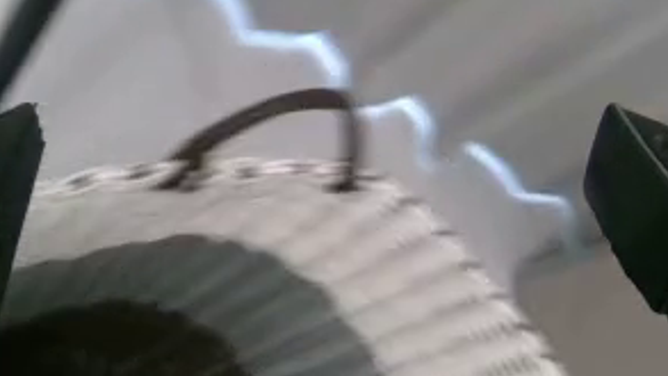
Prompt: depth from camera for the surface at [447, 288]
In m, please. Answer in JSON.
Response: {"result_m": 0.582}

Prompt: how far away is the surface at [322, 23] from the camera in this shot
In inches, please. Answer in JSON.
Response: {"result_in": 45.5}

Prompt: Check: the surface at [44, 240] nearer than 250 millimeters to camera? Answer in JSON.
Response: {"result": false}

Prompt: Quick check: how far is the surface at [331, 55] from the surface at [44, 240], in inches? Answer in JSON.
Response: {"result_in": 33.1}

